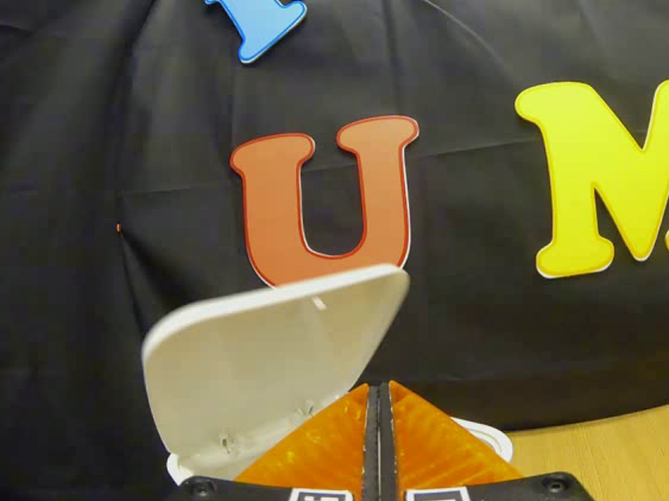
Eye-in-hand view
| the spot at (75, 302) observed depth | 0.540 m. |
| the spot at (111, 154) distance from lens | 0.613 m. |
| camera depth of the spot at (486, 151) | 0.470 m. |
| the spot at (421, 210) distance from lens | 0.515 m. |
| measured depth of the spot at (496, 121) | 0.459 m. |
